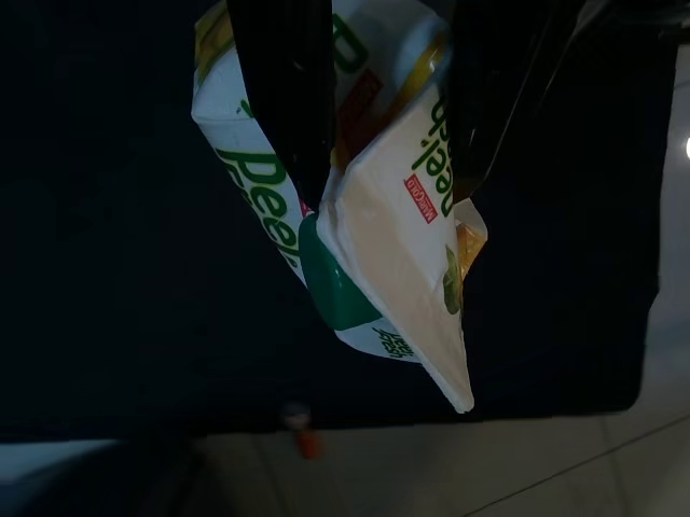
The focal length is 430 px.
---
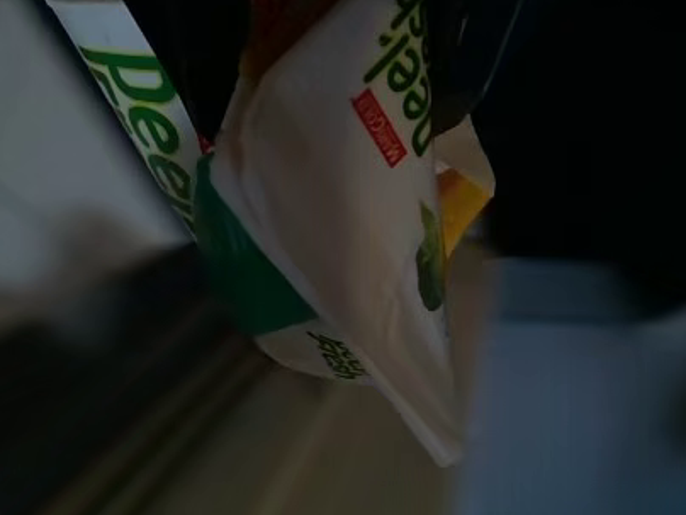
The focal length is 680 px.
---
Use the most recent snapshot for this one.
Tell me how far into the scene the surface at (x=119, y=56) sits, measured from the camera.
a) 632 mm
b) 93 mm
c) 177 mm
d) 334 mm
b)
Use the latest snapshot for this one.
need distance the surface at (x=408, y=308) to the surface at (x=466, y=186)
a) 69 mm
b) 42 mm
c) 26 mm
b)
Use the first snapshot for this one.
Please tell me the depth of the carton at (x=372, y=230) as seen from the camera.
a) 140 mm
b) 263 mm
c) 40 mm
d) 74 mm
d)
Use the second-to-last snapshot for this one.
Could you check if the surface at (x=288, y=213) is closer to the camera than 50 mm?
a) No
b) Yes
a)
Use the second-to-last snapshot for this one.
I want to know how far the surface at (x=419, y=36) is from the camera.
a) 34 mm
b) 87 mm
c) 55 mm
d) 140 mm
b)
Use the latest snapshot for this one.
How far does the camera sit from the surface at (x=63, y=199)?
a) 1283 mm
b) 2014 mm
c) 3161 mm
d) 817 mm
d)
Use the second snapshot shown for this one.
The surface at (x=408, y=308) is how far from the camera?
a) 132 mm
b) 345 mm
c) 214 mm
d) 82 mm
d)
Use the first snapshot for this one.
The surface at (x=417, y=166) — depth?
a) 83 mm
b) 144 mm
a)
